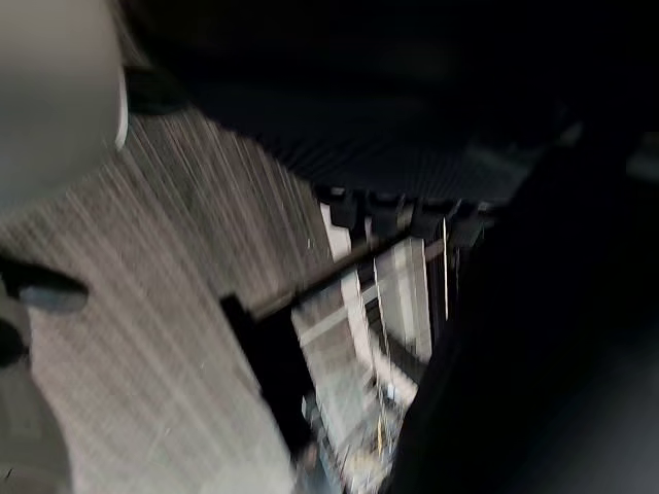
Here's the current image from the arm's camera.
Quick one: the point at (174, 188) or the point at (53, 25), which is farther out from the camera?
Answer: the point at (174, 188)
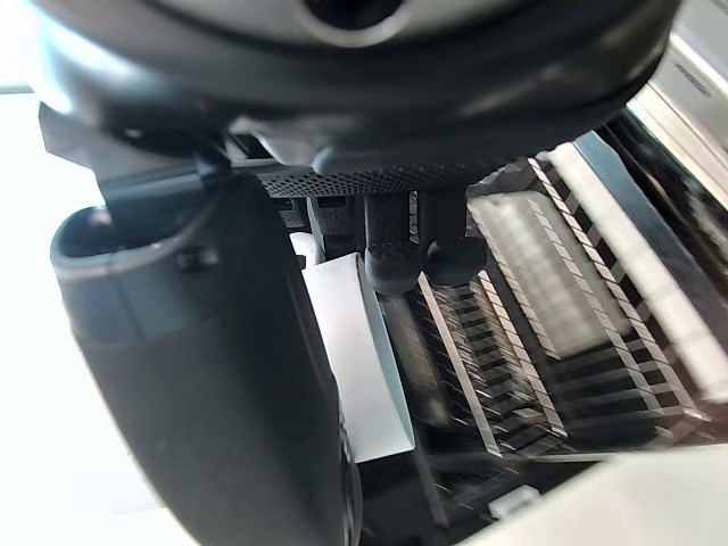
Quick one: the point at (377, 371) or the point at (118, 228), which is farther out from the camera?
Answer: the point at (377, 371)
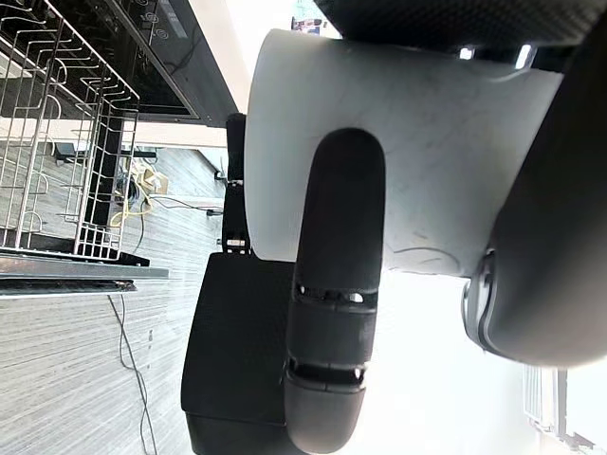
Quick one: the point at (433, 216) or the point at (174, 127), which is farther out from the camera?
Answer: the point at (174, 127)
